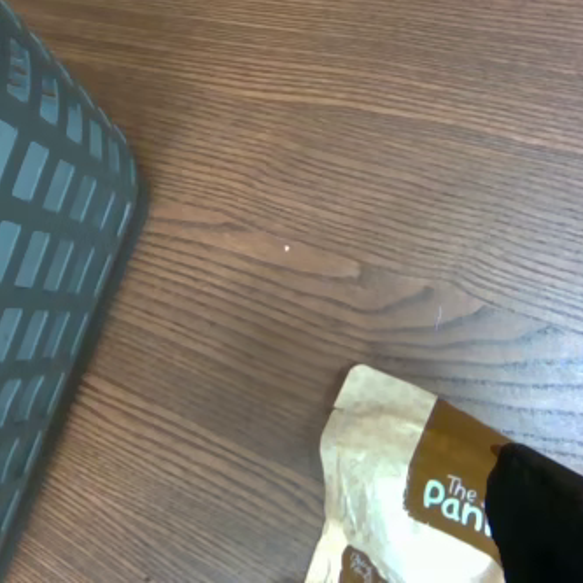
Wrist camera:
1. Sideways adjustment for the brown snack bag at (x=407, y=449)?
0.091 meters right
2. Still short of the brown snack bag after the jaws advance 0.24 meters straight ahead? (Y/N)
N
